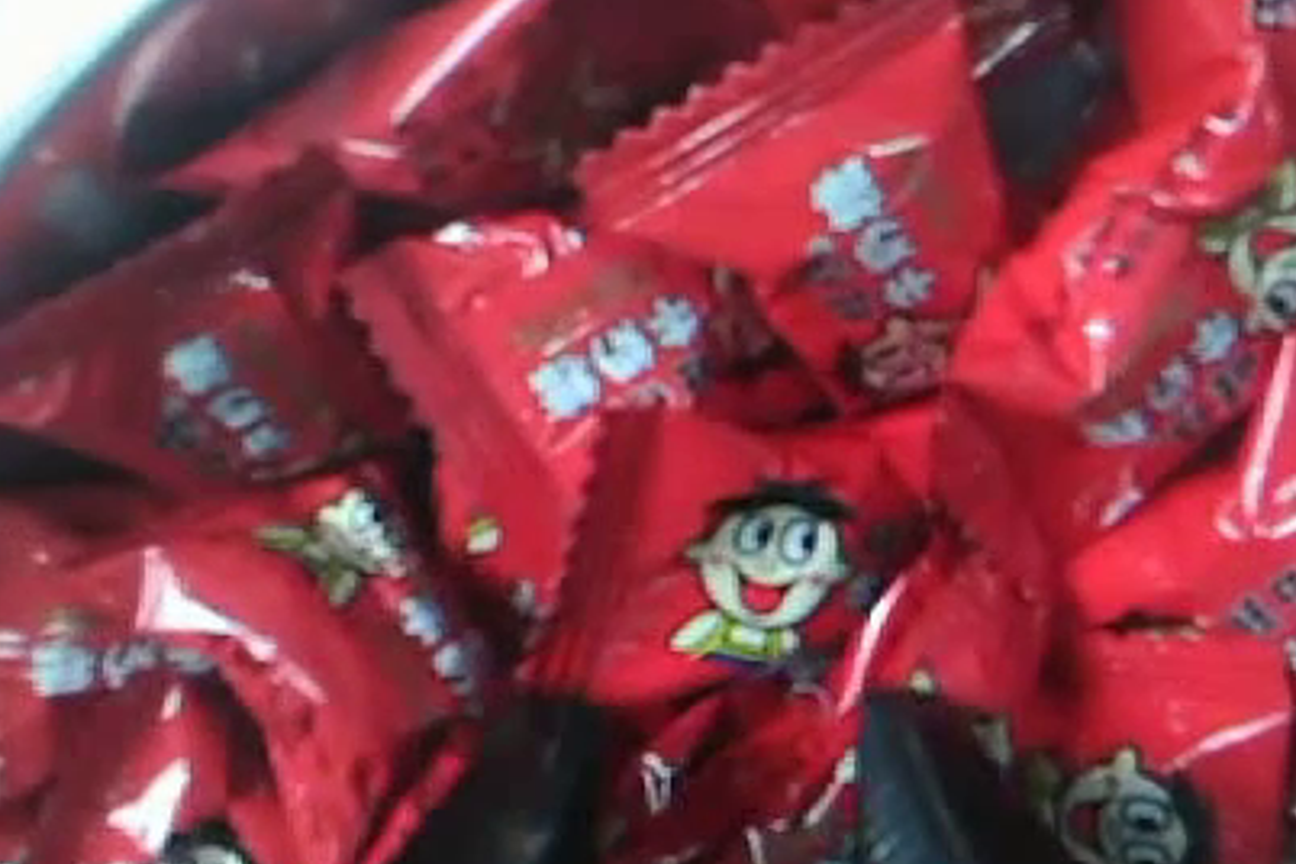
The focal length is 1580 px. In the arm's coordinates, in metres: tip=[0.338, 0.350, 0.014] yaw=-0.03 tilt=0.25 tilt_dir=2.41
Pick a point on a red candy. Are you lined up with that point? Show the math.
Red candy: pixel (459, 111)
Where the gripper would land: (745, 766)
Gap right in the picture: about -0.023 m
Gap up in the picture: about 0.050 m
Picture right, in the arm's axes = (cos(yaw), sin(yaw)) = (cos(-0.03), sin(-0.03)) = (1.000, -0.030)
Picture up, in the arm's axes = (-sin(yaw), cos(yaw)) = (0.030, 1.000)
Move = gap right * picture right + gap up * picture up = -0.023 * (1.000, -0.030) + 0.050 * (0.030, 1.000) = (-0.021, 0.051) m
New position = tip + move = (0.338, 0.350) + (-0.021, 0.051) = (0.317, 0.401) m
Length of the move = sqrt((-0.021)^2 + 0.051^2) = 0.055 m
Lined up (within 0.02 m)? 0.055 >= 0.02, so no
